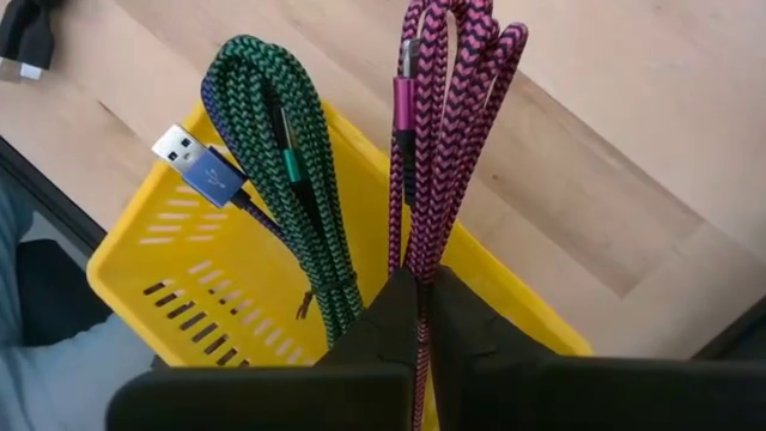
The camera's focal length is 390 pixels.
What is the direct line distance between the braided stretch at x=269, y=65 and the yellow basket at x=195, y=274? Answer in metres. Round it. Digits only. 0.12
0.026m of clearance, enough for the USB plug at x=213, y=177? yes
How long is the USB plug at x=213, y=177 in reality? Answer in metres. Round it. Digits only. 0.03
